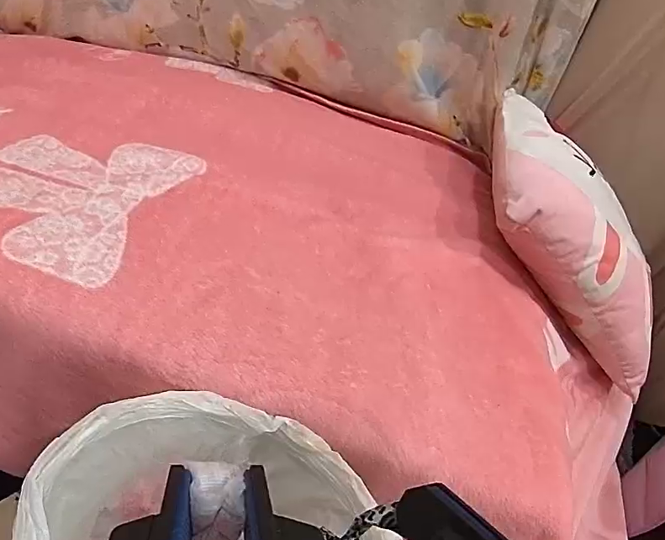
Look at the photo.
Taking 20cm as the threshold, is the point at (324, 405) beyond it from the camera?
(A) Yes
(B) No
A

i need the depth for the point at (495, 133)
(A) 78.0cm
(B) 165.9cm
(C) 36.7cm
(D) 17.2cm
A

the point at (363, 144) or the point at (242, 240) nearer to camera
(A) the point at (363, 144)
(B) the point at (242, 240)
B

As seen in the photo, which lies farther from the camera: the point at (625, 118) or the point at (61, 203)?
(A) the point at (61, 203)
(B) the point at (625, 118)
B

What distance separates the point at (139, 274) from the camera?
(A) 167.3cm
(B) 81.9cm
(C) 40.1cm
C

Can you measure the point at (363, 144) to the point at (625, 118)?
(A) 190.6cm
(B) 23.9cm
(C) 47.7cm
(D) 95.4cm
C

